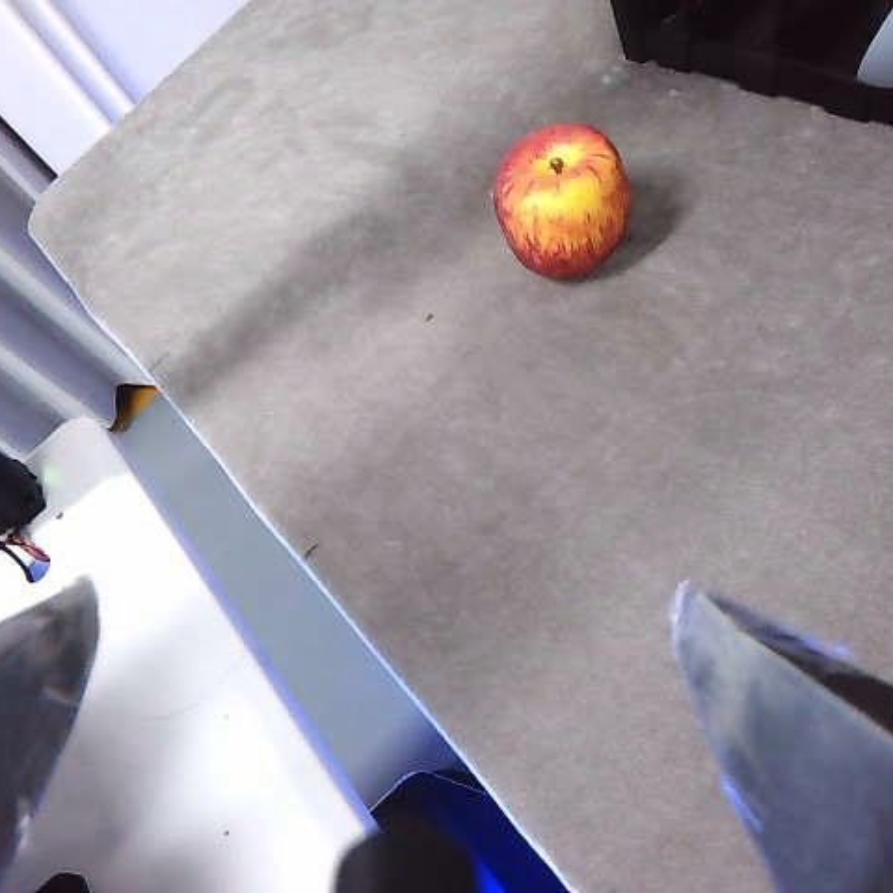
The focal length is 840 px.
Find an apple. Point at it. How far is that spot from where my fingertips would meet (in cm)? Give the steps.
Where the fingertips would meet: pixel (391, 606), depth ≈ 13.4 cm
Apple: pixel (560, 186), depth ≈ 42.2 cm
Ahead = object depth - fingertip depth = 42.2 - 13.4 = 28.8 cm
Right of the fingertips ≈ 8.5 cm
Down from the fingertips ≈ -15.5 cm
Distance = √(ahead² + right² + down²) = √(28.8² + 8.5² + (-15.5)²) = 33.8 cm
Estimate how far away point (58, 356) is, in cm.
156.2
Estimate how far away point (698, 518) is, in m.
0.369
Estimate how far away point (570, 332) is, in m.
0.451
